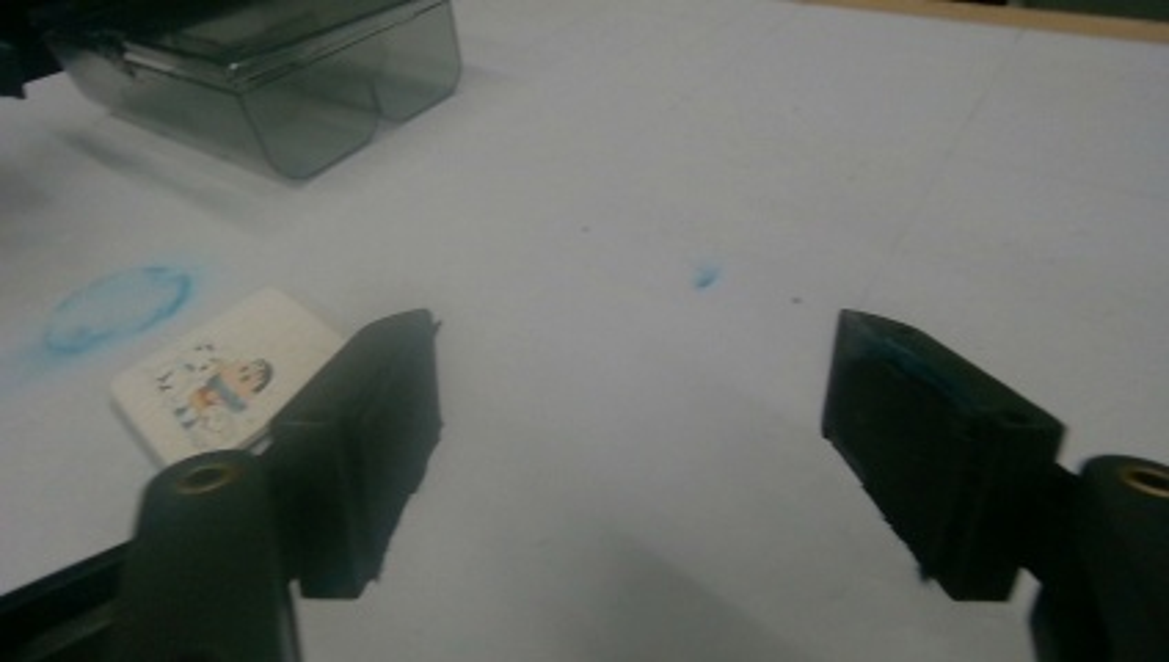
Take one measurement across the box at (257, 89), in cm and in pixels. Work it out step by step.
Physical size ≈ 21.0 cm
Edge pixels: (81, 89), (453, 89)
Size in the image = 453 - 81 = 372 px
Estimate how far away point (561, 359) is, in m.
0.178
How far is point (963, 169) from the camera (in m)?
0.234
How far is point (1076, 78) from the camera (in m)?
0.280
